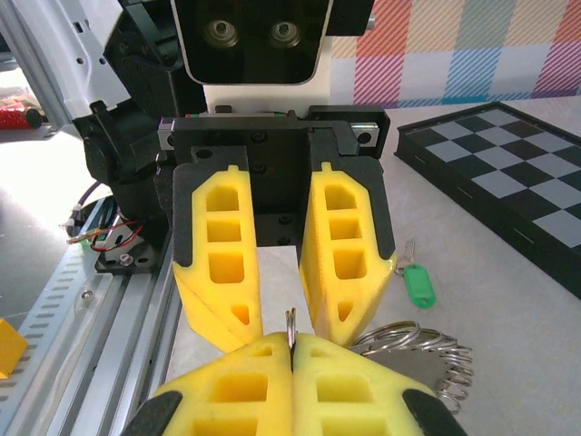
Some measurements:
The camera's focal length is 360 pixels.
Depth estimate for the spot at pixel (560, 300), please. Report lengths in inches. 12.4
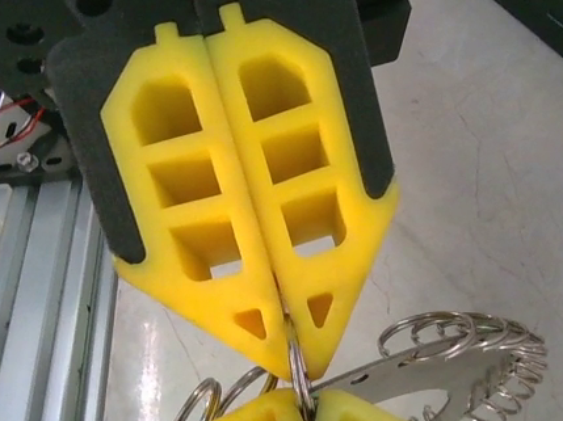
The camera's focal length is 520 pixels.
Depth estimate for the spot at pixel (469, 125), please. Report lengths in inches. 13.6
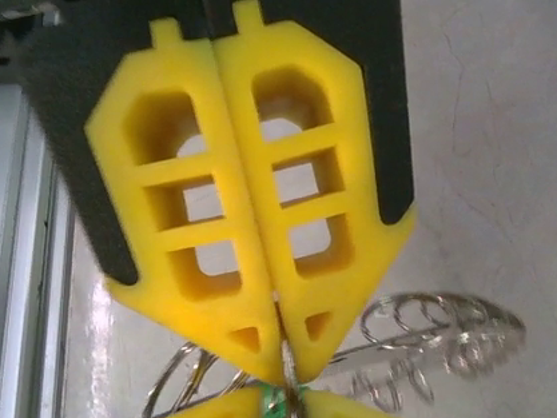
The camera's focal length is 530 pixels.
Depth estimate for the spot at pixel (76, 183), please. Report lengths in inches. 3.0
